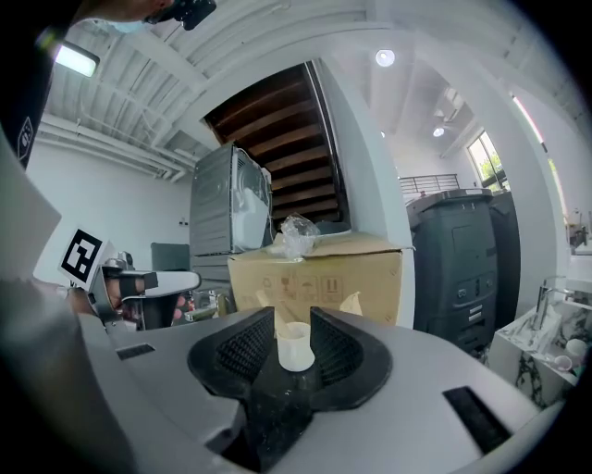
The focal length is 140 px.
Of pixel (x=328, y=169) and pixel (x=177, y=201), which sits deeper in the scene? pixel (x=177, y=201)
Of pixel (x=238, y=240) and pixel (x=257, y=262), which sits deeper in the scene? pixel (x=238, y=240)
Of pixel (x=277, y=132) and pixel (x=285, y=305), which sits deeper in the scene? pixel (x=277, y=132)
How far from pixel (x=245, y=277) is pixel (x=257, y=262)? ~76 millimeters
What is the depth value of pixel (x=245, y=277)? ~419 millimeters
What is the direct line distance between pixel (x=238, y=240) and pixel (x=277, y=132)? ~1373 millimeters
